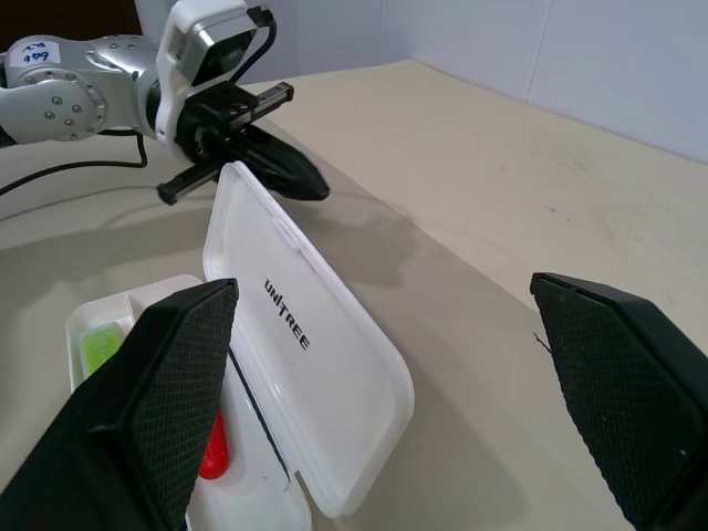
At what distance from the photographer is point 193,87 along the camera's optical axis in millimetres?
264

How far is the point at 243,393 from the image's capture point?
24.9cm

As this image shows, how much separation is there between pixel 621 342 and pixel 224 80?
277 millimetres

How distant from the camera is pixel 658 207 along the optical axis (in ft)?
1.434

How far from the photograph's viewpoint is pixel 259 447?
0.226 m

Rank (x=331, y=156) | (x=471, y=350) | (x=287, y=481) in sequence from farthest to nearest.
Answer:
(x=331, y=156) > (x=471, y=350) > (x=287, y=481)

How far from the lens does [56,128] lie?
29.1 cm

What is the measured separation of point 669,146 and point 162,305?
25.57 inches

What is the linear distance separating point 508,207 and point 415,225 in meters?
0.105

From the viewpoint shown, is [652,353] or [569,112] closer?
[652,353]

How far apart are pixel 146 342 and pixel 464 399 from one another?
21.7 cm

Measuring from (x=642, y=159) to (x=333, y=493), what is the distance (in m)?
0.557

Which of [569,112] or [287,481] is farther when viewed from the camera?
[569,112]

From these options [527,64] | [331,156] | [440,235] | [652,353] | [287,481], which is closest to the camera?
[652,353]

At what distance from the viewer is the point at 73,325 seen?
0.879 feet

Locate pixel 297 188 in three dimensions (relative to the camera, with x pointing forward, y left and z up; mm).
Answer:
(285, 33, 50)

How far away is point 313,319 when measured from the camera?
0.640 feet

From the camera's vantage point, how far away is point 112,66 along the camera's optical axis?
0.937 ft

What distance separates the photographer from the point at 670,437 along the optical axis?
0.198ft

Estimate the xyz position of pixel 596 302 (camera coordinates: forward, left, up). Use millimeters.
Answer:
(77, -45, -7)

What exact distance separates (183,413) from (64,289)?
29.1 cm

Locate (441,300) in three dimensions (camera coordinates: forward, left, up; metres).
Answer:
(0.319, -0.069, -0.026)

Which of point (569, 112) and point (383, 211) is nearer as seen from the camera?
point (383, 211)
